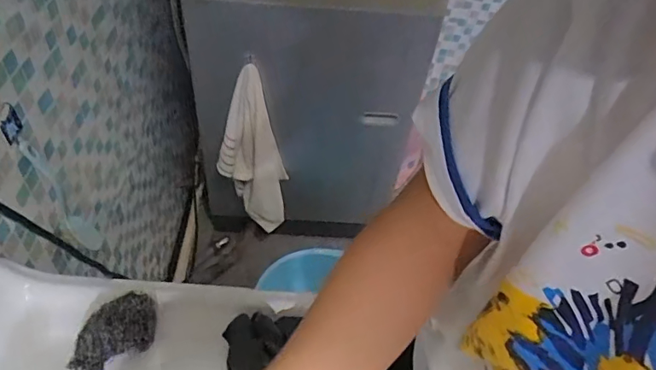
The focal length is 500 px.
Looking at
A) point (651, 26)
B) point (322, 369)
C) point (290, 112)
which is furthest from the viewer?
point (290, 112)

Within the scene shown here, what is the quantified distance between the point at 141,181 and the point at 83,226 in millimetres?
392

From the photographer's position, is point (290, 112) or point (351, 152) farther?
point (351, 152)

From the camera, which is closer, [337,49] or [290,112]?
[337,49]

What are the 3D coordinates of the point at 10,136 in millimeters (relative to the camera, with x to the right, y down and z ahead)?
(-407, -62, 622)

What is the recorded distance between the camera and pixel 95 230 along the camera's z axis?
33.24 inches

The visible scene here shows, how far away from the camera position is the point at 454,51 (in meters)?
1.726

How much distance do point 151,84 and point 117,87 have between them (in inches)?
8.58

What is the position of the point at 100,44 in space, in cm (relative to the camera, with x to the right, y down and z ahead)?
(-42.1, -25.9, 89.9)

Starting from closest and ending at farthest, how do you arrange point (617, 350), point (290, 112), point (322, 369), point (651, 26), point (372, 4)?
1. point (651, 26)
2. point (617, 350)
3. point (322, 369)
4. point (372, 4)
5. point (290, 112)

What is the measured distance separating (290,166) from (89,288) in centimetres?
80.8

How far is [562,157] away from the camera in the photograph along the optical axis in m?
0.259

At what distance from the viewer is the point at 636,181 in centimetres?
22.6

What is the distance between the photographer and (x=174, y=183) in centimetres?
145.1

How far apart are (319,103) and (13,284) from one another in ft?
2.588

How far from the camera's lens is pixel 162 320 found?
556 mm

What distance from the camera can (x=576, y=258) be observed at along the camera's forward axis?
0.861 feet

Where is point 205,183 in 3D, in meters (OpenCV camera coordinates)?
(-0.395, -0.006, 1.580)

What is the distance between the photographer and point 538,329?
0.296m

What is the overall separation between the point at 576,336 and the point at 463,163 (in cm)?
11.6

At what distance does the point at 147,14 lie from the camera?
117.7 centimetres

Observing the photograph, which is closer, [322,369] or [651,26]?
[651,26]

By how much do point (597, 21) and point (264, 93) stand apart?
3.199ft
